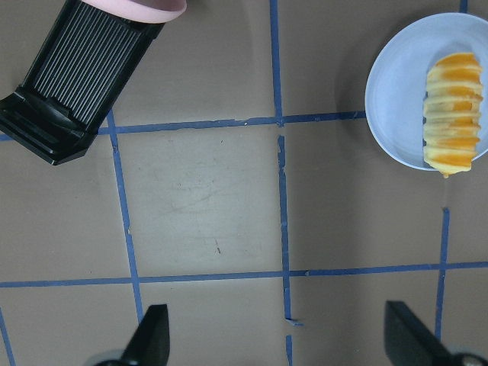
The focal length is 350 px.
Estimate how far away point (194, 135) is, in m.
0.506
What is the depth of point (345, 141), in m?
0.503
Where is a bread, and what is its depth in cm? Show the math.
Location: (454, 114)
Endpoints: (452, 53), (452, 174)
Size in pixels = 174 - 53 = 121 px
Actual size ~ 15.0 cm
Depth = focal length * actual size / size in pixels = 350 * 15.0 / 121 = 43.4 cm
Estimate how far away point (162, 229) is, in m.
0.543
